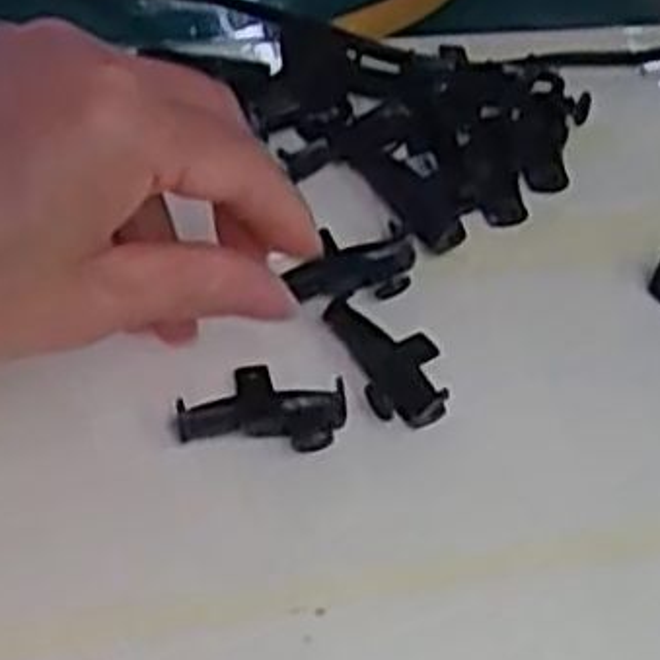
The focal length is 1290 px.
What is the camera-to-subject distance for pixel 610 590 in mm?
311

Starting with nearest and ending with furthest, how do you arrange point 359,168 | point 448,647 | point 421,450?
point 448,647
point 421,450
point 359,168

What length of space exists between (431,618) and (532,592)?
2.6 cm

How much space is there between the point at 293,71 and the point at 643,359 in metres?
0.138

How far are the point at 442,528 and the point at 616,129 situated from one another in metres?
0.151

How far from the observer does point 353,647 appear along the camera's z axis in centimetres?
29.4

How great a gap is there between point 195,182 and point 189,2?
163mm

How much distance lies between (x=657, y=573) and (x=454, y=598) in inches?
2.02

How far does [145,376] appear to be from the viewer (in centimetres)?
33.3

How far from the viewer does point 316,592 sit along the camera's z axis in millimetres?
300

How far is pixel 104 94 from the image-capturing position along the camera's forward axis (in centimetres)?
25.5

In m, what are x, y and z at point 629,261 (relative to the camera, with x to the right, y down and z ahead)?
(0.086, -0.019, 0.368)

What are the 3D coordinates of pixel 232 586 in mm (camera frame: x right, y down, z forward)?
(-23, 60, 301)

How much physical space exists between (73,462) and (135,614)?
4.3 centimetres

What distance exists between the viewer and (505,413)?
33.9cm

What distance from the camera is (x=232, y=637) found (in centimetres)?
29.2

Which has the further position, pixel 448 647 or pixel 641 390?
pixel 641 390

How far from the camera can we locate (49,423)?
0.324m

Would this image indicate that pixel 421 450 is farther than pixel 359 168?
No

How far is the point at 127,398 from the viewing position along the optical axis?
0.330 m

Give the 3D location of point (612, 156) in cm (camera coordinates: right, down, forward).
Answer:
(8.6, -5.3, 39.1)

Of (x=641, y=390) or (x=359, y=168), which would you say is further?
(x=359, y=168)

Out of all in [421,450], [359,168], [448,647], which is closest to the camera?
[448,647]
